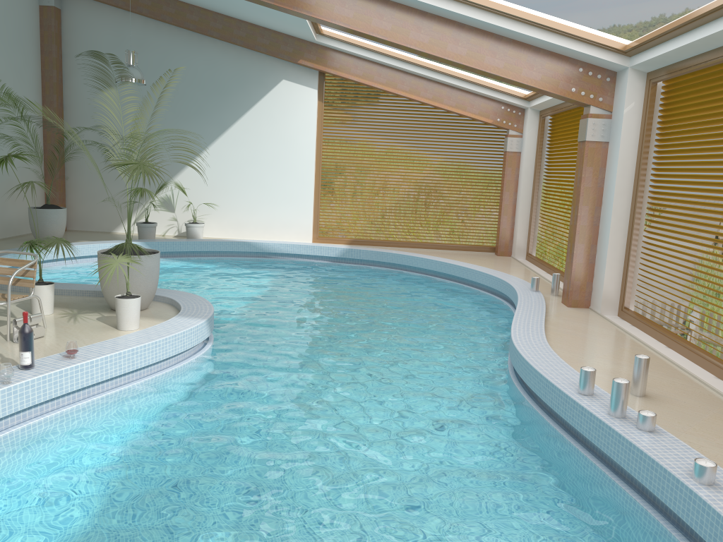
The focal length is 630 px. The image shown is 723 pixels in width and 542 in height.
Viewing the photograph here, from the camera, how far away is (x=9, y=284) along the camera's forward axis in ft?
18.3

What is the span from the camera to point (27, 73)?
40.9 feet

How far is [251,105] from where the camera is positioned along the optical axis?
522 inches

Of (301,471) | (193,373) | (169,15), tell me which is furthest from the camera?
(169,15)

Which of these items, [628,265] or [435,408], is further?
[628,265]

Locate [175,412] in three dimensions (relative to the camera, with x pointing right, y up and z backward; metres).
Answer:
(-1.46, -1.11, -4.90)

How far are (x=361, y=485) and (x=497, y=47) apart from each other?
599cm

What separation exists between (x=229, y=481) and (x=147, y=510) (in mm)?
535

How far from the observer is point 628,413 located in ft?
14.6

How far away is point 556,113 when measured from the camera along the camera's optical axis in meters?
12.1

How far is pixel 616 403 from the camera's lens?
14.3ft

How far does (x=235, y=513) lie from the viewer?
11.6 feet

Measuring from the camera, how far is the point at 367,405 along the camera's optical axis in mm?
5247

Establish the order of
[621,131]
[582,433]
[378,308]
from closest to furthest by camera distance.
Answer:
[582,433] → [621,131] → [378,308]

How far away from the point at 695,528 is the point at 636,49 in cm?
561

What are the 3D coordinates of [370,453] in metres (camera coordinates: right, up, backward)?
(0.06, -1.27, -4.37)

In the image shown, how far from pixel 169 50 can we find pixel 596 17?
11034 millimetres

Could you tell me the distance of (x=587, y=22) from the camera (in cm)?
1678

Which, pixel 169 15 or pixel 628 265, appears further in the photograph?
pixel 169 15

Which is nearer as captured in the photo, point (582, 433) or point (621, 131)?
point (582, 433)

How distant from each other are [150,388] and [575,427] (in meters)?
3.48

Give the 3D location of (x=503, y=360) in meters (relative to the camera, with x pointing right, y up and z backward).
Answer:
(1.52, -0.96, -6.70)

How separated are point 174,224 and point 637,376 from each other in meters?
10.9
